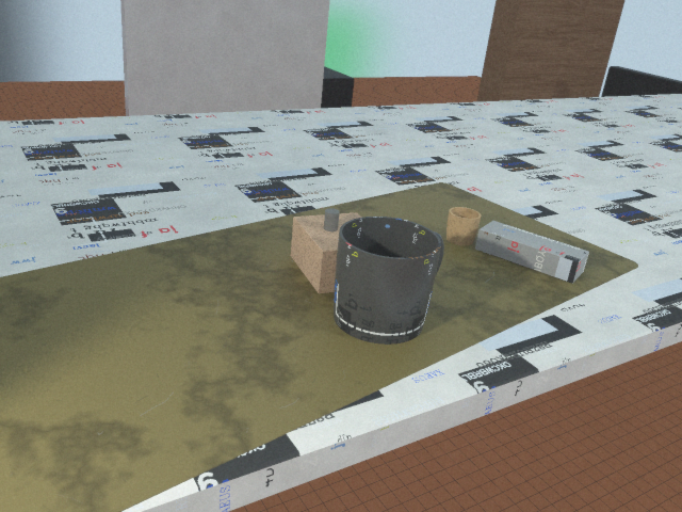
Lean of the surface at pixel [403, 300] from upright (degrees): 2
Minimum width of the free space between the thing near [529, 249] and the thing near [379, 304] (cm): 12.9
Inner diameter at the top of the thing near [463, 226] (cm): 3.1
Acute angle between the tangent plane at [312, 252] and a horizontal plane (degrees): 90
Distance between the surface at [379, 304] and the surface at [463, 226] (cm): 23.6
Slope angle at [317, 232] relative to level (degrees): 0
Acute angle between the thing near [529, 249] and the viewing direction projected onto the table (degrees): 57
